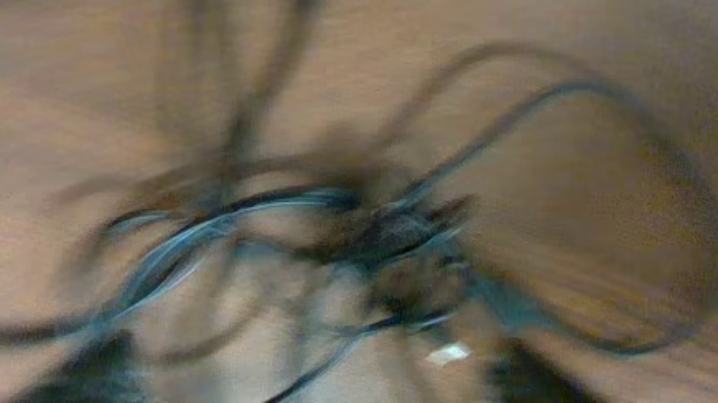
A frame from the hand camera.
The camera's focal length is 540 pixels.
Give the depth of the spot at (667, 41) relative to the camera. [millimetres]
241 mm.

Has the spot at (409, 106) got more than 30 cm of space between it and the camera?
No.

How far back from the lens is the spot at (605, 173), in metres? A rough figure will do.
0.24 m.

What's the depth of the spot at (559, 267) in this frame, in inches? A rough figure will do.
9 in.

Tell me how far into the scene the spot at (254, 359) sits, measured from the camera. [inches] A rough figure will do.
8 in.

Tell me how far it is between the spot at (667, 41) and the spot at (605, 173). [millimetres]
66 mm.

